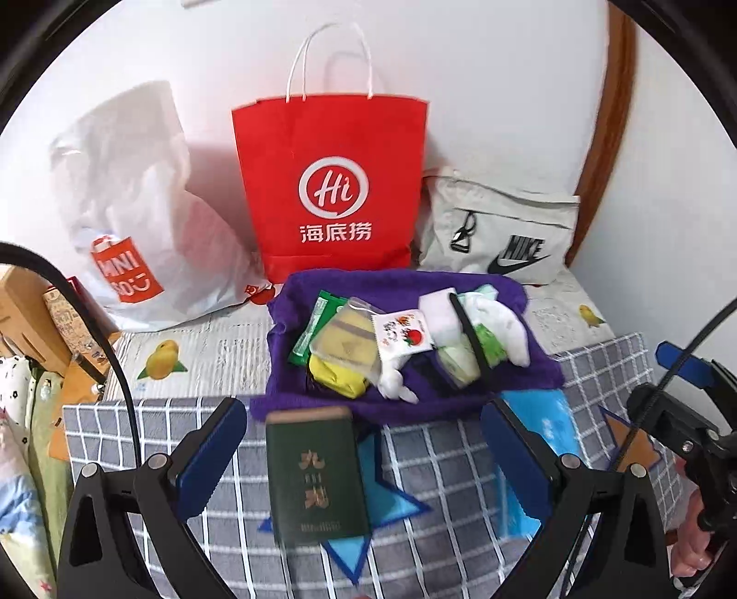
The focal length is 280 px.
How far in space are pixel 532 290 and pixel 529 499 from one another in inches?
19.35

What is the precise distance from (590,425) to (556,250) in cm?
31.2

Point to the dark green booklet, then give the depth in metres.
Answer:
(318,479), 0.201 metres

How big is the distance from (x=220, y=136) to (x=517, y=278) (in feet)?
1.814

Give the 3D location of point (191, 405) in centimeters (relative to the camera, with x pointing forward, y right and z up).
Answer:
(27.1, -19.7, -9.8)

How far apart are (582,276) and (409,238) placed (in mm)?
576

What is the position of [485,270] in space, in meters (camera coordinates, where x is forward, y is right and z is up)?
(0.419, 0.196, 0.079)

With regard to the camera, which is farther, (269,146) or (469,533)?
(269,146)

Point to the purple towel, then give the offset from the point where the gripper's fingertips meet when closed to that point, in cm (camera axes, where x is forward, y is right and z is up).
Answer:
(417, 410), offset (14.1, 5.4, -5.6)

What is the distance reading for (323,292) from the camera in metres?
0.403

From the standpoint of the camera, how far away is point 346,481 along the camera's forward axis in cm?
20.2

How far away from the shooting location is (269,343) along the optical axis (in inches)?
12.78

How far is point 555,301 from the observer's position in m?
0.445

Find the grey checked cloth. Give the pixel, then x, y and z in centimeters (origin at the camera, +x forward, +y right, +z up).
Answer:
(442, 461), at (26.9, 8.5, -15.2)

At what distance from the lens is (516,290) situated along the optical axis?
1.297ft

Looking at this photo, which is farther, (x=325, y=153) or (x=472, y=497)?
(x=325, y=153)

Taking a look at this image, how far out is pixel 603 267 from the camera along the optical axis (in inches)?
20.49

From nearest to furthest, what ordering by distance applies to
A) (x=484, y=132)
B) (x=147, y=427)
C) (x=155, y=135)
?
(x=155, y=135) < (x=147, y=427) < (x=484, y=132)

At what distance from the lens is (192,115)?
0.294 m

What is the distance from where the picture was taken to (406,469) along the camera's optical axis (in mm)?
262
